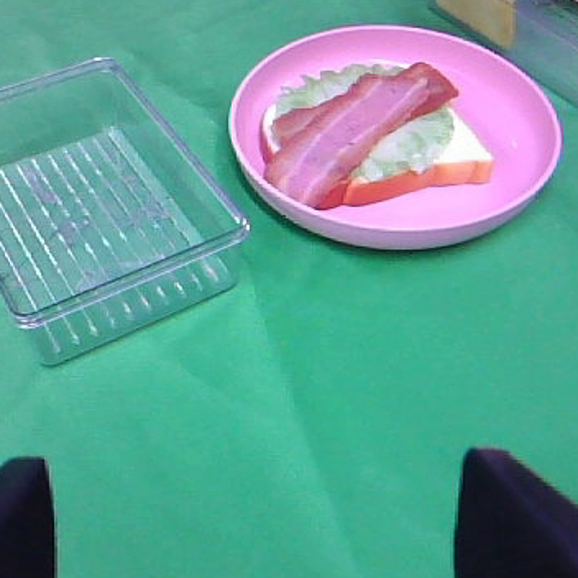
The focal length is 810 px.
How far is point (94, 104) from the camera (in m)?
0.55
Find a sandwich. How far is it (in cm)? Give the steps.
Pixel: (373, 132)
Endpoints: (264, 151), (459, 116)
Span in the image = √((459 − 264)² + (151 − 116)²) = 198 px
Actual span ≈ 13.0 cm
Distance = focal length × actual span ÷ span in the image = 810 × 13.0 ÷ 198 = 53.2 cm
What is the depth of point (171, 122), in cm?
57.1
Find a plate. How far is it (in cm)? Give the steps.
Pixel: (501, 102)
Endpoints: (230, 137), (560, 137)
Span in the image = 560 − 230 = 330 px
Actual span ≈ 20.8 cm
Distance = focal length × actual span ÷ span in the image = 810 × 20.8 ÷ 330 = 51.1 cm
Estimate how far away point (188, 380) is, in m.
0.43
